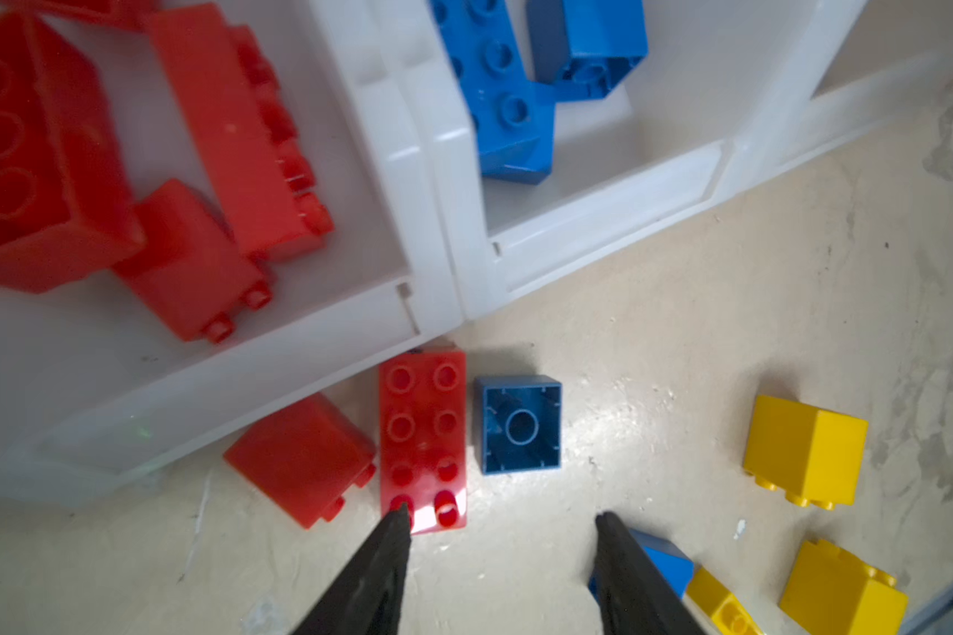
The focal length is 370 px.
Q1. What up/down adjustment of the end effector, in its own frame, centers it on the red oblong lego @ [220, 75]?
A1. up: 9.9 cm

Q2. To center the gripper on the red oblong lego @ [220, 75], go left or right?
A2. left

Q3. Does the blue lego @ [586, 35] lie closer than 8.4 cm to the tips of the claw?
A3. no

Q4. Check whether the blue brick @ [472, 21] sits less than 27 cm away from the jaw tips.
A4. yes

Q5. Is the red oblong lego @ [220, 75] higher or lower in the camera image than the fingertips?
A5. higher

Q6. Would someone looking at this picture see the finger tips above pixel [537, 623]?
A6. yes

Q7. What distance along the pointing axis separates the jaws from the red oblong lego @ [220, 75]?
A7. 6.3 cm

